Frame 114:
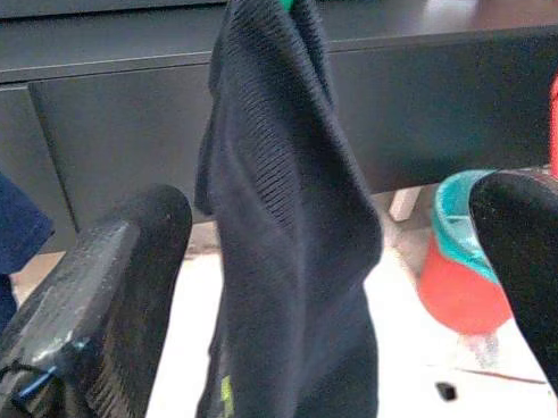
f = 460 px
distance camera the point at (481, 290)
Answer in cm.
About 78.1 centimetres.
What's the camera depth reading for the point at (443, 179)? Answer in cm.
About 86.5 centimetres.
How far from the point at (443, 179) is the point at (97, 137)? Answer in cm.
About 61.1 centimetres.
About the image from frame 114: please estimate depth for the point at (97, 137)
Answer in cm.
About 59.7 centimetres.
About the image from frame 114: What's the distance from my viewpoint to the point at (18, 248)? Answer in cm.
About 34.0 centimetres.
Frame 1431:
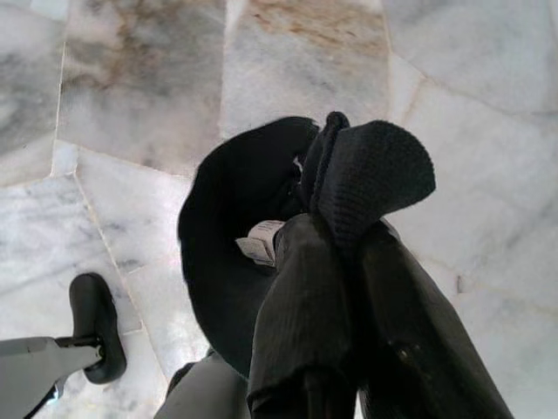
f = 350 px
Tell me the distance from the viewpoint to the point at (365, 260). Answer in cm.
About 6.4 centimetres.
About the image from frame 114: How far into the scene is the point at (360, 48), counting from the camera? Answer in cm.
About 64.0 centimetres.
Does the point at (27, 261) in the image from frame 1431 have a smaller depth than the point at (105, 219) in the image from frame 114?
No.
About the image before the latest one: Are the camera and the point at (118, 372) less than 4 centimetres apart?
No.
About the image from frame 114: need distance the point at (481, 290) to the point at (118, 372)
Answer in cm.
About 81.2 centimetres.
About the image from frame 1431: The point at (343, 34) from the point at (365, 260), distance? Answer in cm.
About 68.5 centimetres.
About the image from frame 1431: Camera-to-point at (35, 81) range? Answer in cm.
About 65.6 centimetres.
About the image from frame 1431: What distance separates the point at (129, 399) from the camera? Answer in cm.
About 61.2 centimetres.
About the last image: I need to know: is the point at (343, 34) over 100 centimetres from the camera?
No.
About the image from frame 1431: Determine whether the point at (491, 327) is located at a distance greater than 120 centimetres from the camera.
No.
